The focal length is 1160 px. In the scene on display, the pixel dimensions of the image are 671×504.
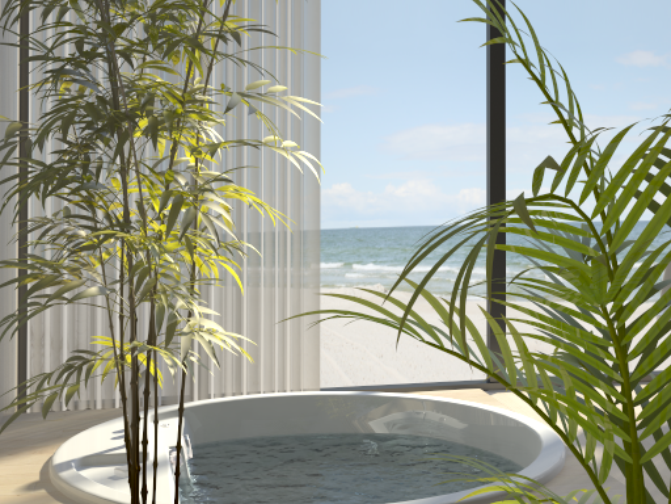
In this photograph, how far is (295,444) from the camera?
4.35 m

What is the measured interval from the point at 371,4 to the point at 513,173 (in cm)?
299

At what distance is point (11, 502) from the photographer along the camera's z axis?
11.0 ft

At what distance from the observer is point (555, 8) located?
15.4 meters

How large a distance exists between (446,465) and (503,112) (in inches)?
73.8

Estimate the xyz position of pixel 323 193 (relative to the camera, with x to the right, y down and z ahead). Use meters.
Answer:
(-0.16, -0.78, 15.54)

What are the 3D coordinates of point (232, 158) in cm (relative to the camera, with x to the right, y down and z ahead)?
(-44, -40, 498)

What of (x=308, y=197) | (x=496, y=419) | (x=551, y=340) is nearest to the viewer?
(x=551, y=340)

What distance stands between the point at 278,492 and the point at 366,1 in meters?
12.4

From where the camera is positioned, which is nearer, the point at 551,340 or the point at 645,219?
the point at 551,340

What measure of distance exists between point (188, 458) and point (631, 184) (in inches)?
119

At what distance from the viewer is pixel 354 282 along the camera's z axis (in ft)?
51.4

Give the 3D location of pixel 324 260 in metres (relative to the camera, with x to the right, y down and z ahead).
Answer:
(-0.14, 0.11, 15.62)

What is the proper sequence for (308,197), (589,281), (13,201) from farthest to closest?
1. (308,197)
2. (13,201)
3. (589,281)

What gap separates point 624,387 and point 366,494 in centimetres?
233

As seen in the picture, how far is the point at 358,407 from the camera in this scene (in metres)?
4.52

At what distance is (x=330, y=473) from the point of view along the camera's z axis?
3.95m

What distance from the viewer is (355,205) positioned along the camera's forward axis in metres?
15.6

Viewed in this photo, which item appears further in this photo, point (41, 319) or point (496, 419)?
point (41, 319)

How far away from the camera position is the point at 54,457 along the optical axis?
3.68 meters

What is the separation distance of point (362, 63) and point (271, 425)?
11414 mm

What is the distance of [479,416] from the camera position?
13.9 feet

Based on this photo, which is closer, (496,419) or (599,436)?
(599,436)
